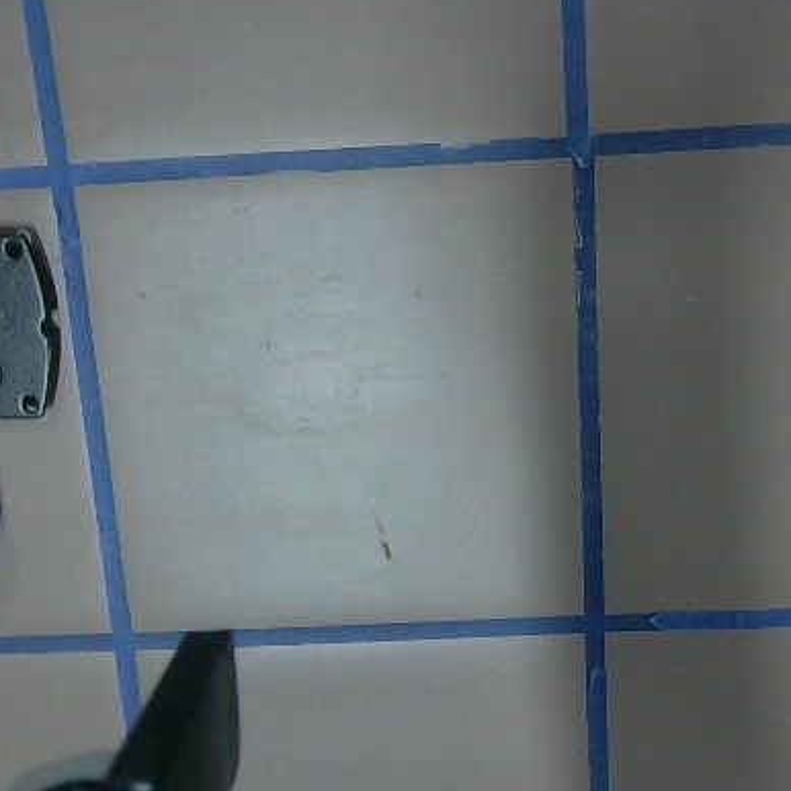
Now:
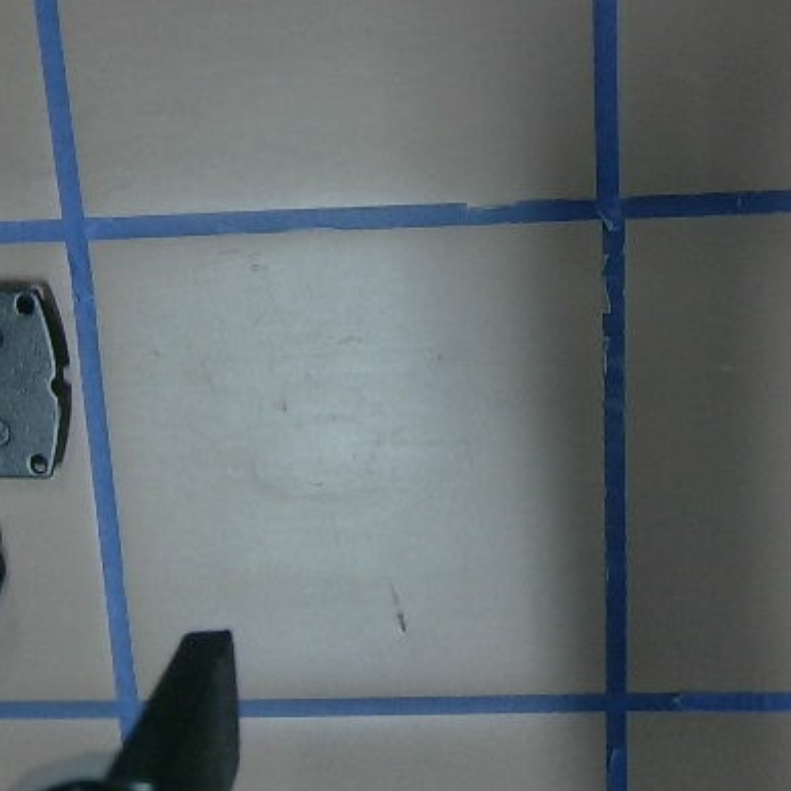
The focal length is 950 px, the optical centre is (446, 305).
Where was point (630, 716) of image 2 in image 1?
[608, 636]
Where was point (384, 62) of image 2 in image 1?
[358, 5]
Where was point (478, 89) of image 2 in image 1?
[451, 30]
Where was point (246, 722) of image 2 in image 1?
[239, 660]
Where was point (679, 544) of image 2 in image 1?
[651, 470]
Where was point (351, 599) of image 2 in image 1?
[337, 530]
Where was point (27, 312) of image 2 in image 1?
[15, 256]
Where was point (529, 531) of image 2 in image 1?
[508, 461]
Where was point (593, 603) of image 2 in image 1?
[570, 529]
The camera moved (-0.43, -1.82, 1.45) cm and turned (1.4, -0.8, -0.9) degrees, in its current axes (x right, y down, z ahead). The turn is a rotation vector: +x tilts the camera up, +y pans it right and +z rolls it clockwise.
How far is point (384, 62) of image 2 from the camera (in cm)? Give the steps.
Match in image 1: (358, 5)
Lens distortion: small
Without the rotation = (358, 5) rotated by (-1.4, 0.8, 0.9) degrees = (376, 29)
Shift in y = 29 − 62 = -33 px
Pixels from centre = 29 − 305 = -276 px
Depth = (focal length × move down − pixels from centre × move ahead) / shift = (950 × (-1.82) − (-276) × 1.45) / (-33) = (-1729 − (-400.2)) / (-33) = -1328.8 / (-33) = 40.3 cm
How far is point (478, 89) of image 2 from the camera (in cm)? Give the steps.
Match in image 1: (451, 30)
Lens distortion: small
Without the rotation = (451, 30) rotated by (-1.4, 0.8, 0.9) degrees = (468, 55)
Shift in y = 55 − 89 = -34 px
Pixels from centre = 55 − 305 = -250 px
Depth = (focal length × move down − pixels from centre × move ahead) / shift = (950 × (-1.82) − (-250) × 1.45) / (-34) = (-1729 − (-362.5)) / (-34) = -1366.5 / (-34) = 40.2 cm
